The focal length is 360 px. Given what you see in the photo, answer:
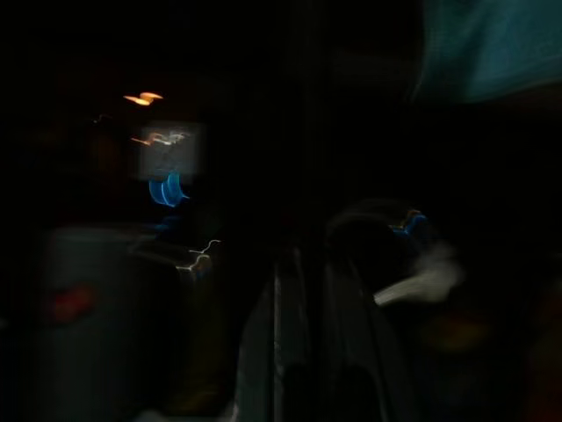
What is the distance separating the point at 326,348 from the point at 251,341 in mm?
15

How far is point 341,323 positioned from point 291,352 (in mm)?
12

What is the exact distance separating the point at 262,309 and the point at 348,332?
1.9 centimetres

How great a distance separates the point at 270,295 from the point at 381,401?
0.103 feet

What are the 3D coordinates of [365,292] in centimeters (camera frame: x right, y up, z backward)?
(1.9, -2.1, -8.2)

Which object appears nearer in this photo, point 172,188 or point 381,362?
point 381,362

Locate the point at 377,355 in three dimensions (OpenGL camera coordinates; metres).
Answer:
(0.018, -0.029, -0.068)

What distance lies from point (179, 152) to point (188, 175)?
0.04 metres

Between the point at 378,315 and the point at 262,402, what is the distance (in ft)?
0.10

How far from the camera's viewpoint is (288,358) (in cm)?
6.9

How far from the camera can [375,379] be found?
6.5 centimetres

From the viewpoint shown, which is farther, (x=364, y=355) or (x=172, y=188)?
(x=172, y=188)

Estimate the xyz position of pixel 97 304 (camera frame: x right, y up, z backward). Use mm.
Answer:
(-214, -118, -407)

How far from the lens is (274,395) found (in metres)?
0.06

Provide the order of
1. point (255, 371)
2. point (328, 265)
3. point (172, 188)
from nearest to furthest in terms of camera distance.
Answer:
point (255, 371), point (328, 265), point (172, 188)

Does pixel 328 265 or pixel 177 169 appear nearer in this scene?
pixel 328 265

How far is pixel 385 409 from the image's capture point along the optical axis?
0.06 m

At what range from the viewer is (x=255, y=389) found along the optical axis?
63mm

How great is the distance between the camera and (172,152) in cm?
56.9

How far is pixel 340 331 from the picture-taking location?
71 millimetres

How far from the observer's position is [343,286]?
0.08 metres

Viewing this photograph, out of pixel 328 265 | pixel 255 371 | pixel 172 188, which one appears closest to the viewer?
pixel 255 371

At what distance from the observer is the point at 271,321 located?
75 millimetres
